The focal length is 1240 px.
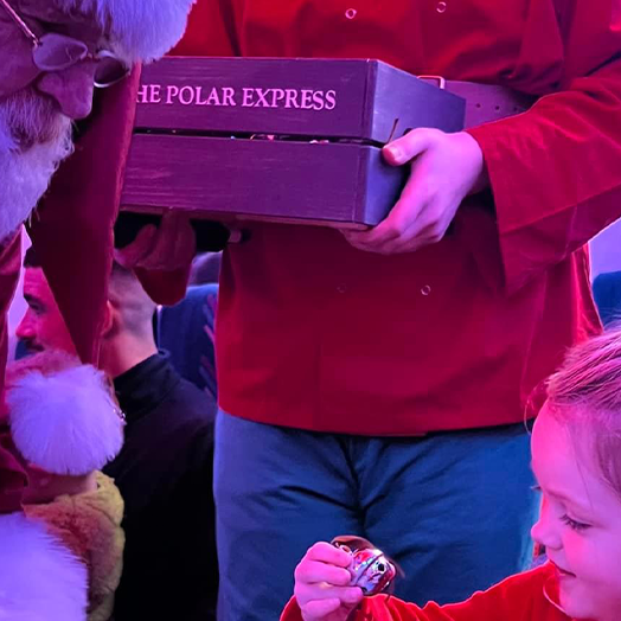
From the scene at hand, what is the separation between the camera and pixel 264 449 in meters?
1.34

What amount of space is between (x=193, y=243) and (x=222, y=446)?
235mm

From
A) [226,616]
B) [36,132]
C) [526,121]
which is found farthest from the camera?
[226,616]

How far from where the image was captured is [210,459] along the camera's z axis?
2232 millimetres

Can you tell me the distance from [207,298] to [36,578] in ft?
5.82

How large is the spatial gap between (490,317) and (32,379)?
46cm

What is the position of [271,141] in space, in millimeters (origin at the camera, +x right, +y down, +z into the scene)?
(-37, -160, 1191)

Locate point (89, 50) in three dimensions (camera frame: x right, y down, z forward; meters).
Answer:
(-0.14, -0.16, 0.77)

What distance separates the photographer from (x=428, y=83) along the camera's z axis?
1.22 m

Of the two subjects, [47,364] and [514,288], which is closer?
[514,288]

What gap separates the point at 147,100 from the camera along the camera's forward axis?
127 cm

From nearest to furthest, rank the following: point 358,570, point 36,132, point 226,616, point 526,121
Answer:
point 36,132 → point 358,570 → point 526,121 → point 226,616

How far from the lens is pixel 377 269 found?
1277 millimetres

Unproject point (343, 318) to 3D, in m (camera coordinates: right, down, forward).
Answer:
(0.03, 0.01, 1.28)

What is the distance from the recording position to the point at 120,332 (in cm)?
233

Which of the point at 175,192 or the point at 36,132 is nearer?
the point at 36,132

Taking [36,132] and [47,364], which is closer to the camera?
[36,132]

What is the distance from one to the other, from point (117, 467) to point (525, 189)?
131 centimetres

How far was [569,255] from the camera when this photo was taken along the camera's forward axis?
51.1 inches

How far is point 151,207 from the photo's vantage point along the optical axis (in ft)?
4.14

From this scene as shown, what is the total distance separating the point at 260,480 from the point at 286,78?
1.42ft

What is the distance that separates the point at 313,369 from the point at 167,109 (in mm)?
302

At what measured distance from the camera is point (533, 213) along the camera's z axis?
3.92 ft
